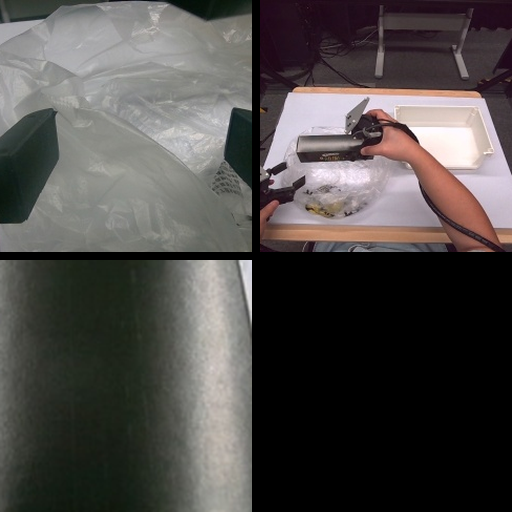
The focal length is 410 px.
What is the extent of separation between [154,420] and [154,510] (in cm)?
1.4

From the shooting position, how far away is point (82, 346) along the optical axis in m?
0.071

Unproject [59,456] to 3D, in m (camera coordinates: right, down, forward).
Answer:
(-0.011, 0.011, 0.065)

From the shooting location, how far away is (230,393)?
0.074 metres

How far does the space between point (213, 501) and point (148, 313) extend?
3.3 centimetres

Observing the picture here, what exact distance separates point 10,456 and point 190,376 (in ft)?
0.108

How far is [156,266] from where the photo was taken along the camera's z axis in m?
0.078

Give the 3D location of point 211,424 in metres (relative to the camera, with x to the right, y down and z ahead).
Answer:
(0.013, 0.006, 0.072)

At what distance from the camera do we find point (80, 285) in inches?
2.91

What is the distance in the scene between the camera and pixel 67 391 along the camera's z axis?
0.225 feet

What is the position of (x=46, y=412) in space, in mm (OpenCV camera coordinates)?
(-13, 4, 67)

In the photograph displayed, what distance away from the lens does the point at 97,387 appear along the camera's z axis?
70 millimetres

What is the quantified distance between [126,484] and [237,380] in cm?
2.6

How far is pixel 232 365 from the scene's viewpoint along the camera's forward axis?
76 millimetres

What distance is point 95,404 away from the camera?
69 mm

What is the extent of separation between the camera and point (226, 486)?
0.229 feet

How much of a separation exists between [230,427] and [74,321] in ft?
0.102
